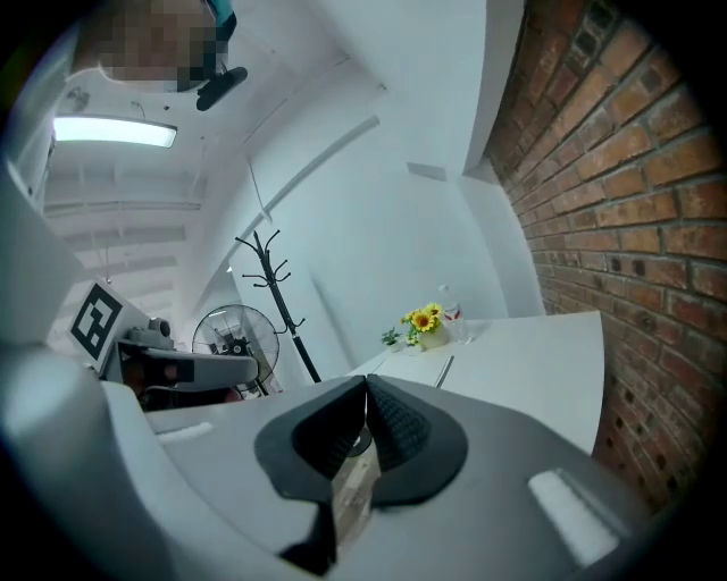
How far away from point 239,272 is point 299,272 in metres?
1.08

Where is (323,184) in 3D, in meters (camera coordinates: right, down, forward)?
(-0.311, -0.827, 1.201)

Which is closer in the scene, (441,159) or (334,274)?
(441,159)

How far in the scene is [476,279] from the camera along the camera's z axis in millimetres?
892

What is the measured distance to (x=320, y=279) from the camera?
1349 millimetres

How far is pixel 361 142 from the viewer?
102.1 cm

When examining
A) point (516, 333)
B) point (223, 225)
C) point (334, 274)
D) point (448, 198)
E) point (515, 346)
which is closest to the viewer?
point (515, 346)

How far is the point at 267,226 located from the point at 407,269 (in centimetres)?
140.4

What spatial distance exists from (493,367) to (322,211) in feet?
4.49

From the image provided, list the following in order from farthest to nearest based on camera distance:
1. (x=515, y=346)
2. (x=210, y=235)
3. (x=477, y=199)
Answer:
(x=210, y=235) > (x=477, y=199) > (x=515, y=346)

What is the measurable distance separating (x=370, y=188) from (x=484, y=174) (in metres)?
0.70

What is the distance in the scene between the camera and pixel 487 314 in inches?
34.81

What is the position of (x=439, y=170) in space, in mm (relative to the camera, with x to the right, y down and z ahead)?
(417, -653, 783)

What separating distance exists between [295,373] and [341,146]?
7.227ft

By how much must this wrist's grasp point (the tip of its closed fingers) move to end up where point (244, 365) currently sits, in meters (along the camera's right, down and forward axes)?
(-0.099, 0.016, 0.022)

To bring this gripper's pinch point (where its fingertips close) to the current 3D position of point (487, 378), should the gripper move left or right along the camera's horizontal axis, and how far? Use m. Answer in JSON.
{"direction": "right", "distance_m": 0.324}

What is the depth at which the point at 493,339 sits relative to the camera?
1.584ft

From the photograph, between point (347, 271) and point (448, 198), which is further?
point (347, 271)

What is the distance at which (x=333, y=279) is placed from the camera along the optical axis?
130.0 centimetres

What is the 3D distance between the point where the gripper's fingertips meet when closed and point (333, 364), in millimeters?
1505

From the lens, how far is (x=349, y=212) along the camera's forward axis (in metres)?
1.16

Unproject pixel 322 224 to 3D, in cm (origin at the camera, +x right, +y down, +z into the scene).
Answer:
(-31.7, -51.0, 126.2)

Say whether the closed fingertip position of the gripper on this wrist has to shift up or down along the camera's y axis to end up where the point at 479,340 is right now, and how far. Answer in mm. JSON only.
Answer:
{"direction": "down", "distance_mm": 128}

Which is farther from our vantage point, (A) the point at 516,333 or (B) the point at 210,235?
(B) the point at 210,235

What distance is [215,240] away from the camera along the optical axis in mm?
1954

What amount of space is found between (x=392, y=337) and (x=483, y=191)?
2.802ft

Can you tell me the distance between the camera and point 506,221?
0.66 meters
